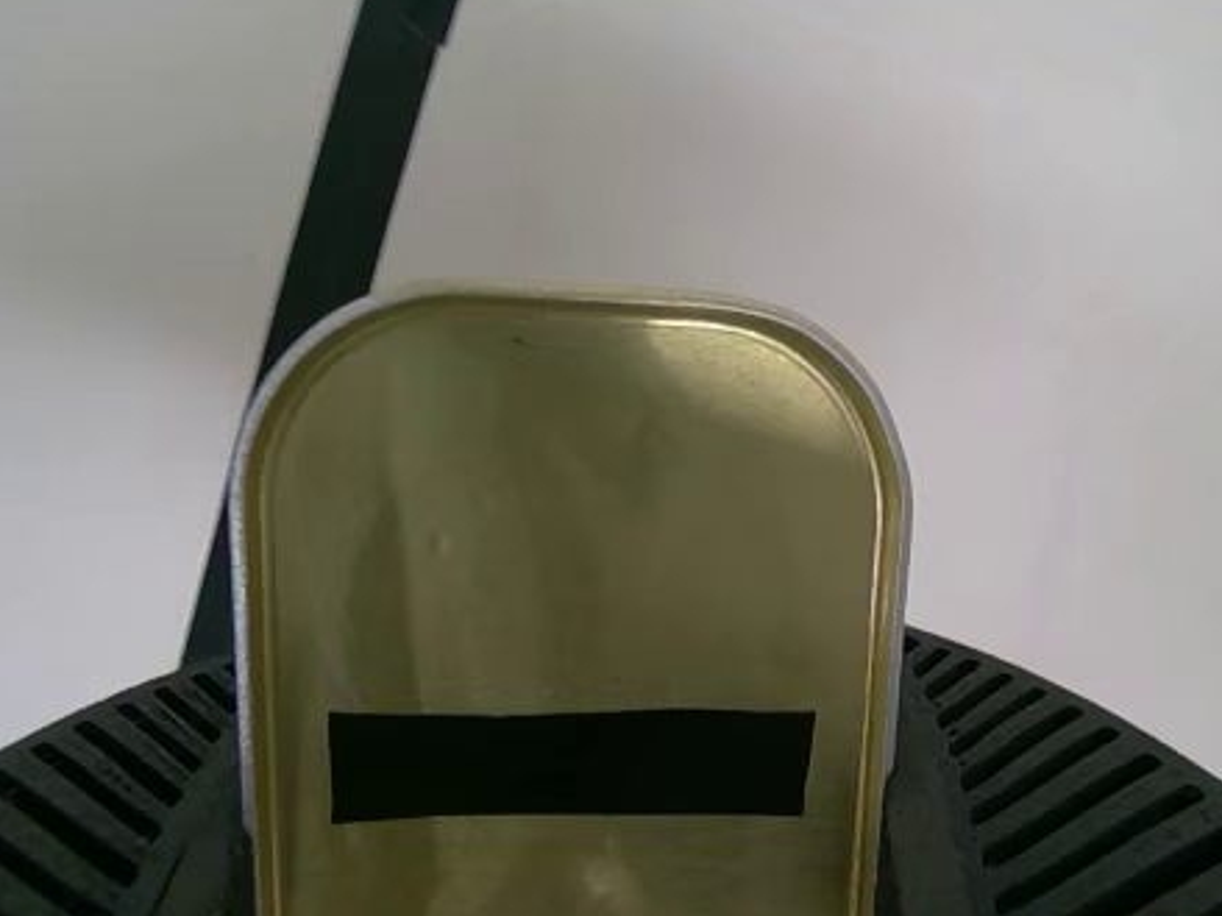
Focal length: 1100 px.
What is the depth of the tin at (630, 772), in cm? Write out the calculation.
Physical size ≈ 5.5 cm
Edges: (243, 772), (889, 772)
Size in pixels = 889 − 243 = 646 px
Distance from the camera = focal length × physical size / size in pixels = 1100 × 5.5 / 646 = 9.4 cm
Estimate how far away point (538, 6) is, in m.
0.24
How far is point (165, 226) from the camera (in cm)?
22.9
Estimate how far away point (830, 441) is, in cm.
9.3
